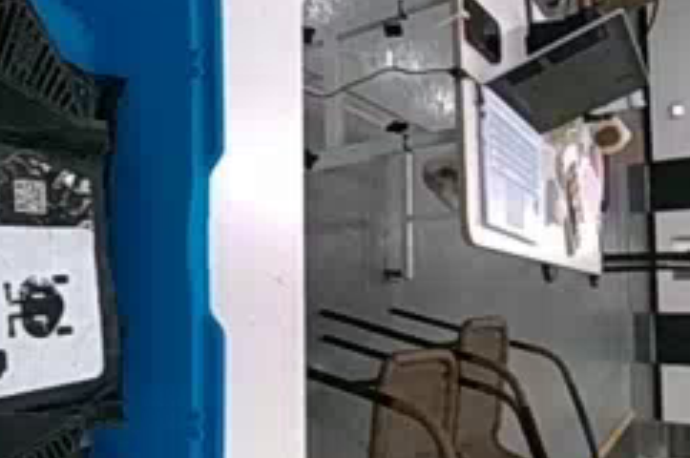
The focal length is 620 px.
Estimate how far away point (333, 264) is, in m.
1.972
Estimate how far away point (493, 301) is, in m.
3.218
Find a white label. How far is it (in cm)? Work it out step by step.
Location: (32, 287)
Edges: (29, 226), (39, 386)
Apparent size = √((39 − 29)² + (386 − 226)²) = 160 px
Real size ≈ 6.7 cm
Depth = focal length × real size ÷ apparent size = 620 × 6.7 ÷ 160 = 26.0 cm
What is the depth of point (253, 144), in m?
0.461
